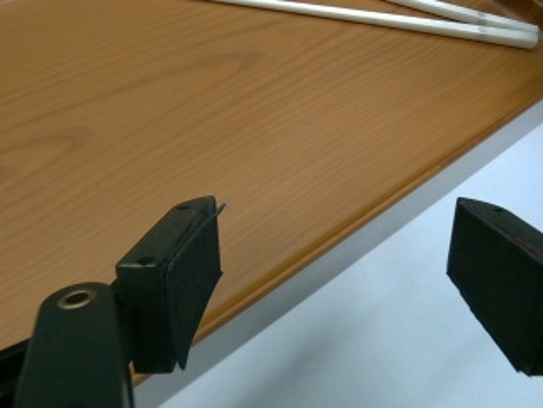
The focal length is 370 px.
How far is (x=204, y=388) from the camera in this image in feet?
0.444

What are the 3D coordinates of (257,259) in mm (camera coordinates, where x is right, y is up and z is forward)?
(-6, -23, 157)

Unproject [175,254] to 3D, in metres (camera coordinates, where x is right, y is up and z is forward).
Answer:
(-0.019, -0.010, 0.074)

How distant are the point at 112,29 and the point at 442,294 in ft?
0.770

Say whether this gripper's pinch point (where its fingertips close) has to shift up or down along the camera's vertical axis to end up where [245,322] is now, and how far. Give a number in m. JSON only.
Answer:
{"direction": "down", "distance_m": 0.039}

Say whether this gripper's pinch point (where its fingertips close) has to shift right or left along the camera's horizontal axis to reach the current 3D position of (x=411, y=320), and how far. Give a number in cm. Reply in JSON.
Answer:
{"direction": "right", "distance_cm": 3.8}

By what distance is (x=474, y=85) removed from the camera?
0.658ft

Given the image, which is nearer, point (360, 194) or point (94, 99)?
point (360, 194)

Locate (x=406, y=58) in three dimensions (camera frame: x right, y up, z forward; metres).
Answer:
(0.080, 0.086, 0.212)

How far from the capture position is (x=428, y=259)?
15.5 cm

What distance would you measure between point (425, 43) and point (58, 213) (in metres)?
0.220

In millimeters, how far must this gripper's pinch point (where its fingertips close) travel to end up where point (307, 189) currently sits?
62

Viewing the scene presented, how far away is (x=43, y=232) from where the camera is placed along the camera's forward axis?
0.548ft

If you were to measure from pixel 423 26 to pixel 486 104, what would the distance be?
0.066 m

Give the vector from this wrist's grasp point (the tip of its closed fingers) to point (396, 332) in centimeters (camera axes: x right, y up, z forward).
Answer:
(3.1, -4.3, 2.9)

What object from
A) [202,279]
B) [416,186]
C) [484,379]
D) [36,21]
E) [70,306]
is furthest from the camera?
[36,21]

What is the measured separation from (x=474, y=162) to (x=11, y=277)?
215 millimetres

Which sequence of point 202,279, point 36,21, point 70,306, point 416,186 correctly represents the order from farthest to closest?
point 36,21, point 416,186, point 202,279, point 70,306

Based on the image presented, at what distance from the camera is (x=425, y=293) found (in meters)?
0.148

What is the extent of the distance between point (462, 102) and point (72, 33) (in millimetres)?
231

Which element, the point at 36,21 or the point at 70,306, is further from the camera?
the point at 36,21

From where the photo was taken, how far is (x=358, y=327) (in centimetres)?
14.3

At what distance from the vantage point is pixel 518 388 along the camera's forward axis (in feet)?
0.425

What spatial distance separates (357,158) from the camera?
0.180 metres

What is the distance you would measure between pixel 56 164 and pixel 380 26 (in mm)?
200

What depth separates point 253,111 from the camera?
7.71 inches

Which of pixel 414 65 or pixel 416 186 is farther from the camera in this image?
pixel 414 65
